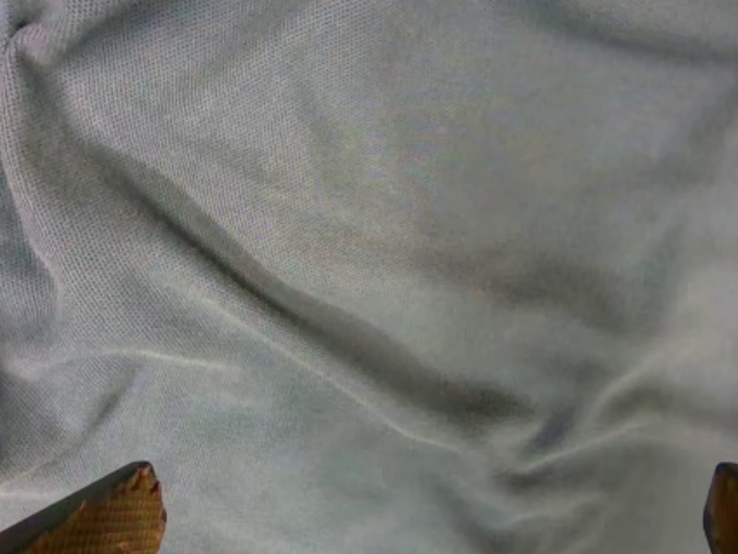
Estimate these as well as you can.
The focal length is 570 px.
dist the spot at (4, 263) to the spot at (79, 237), in centimeters? 2.4
What depth would a depth sensor at the camera report for the spot at (365, 211), in centimeters? 19.4
Tell me the distance from the camera to the spot at (30, 336). (Unit: centimeters) 19.7
What's the distance to the spot at (4, 263) from the camera position, in centimeters? 18.8
I'm checking: the spot at (566, 214) further than 40 cm from the camera? No
Estimate the camera's range to the spot at (79, 237). (Unit: centimeters) 18.7
